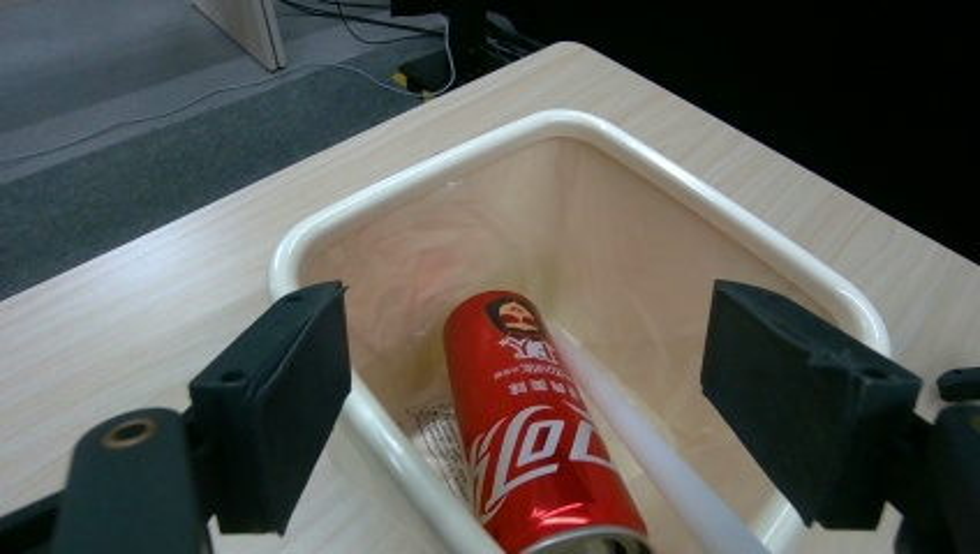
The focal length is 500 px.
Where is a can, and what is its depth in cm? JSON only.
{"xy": [532, 435], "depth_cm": 18.0}
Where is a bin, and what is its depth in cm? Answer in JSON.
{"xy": [347, 227], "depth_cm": 16.9}
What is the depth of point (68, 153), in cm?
124.8
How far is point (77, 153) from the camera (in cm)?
125.1
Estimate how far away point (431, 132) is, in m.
0.43
